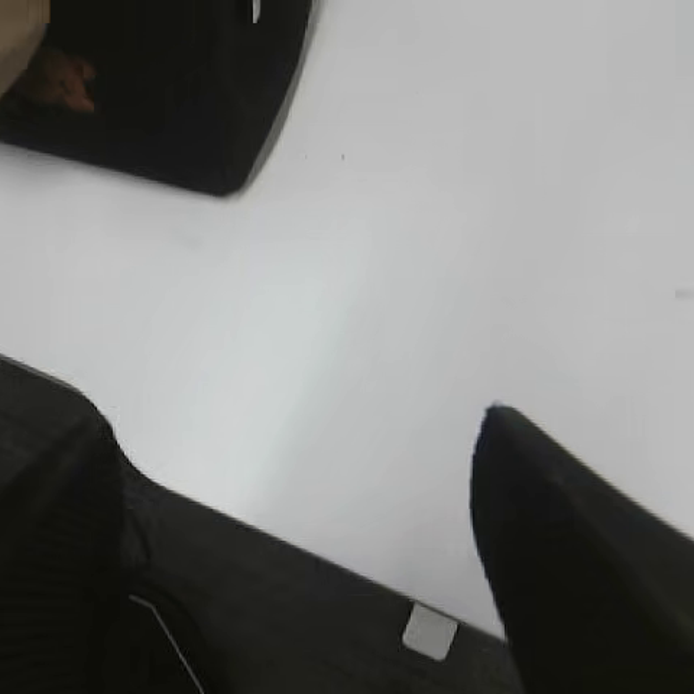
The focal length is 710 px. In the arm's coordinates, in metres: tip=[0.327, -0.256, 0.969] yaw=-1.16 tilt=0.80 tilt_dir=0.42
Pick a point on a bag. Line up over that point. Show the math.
Bag: at (190, 86)
Going straight down, the gripper lands at: (294, 545)
Gap right in the picture ≈ -0.042 m
Gap up in the picture ≈ 0.173 m
Picture right, in the arm's axes = (cos(yaw), sin(yaw)) = (cos(-1.16), sin(-1.16)) = (0.399, -0.917)
Picture up, in the arm's axes = (-sin(yaw), cos(yaw)) = (0.917, 0.399)
Move = gap right × picture right + gap up × picture up = -0.042 × (0.399, -0.917) + 0.173 × (0.917, 0.399) = (0.142, 0.108) m
Goal = tip + move = (0.327, -0.256) + (0.142, 0.108) = (0.469, -0.148) m
Distance to move = √(0.142² + 0.108²) = 0.178 m
Lined up to begin with (within 0.02 m)? 0.178 ≥ 0.02, so no
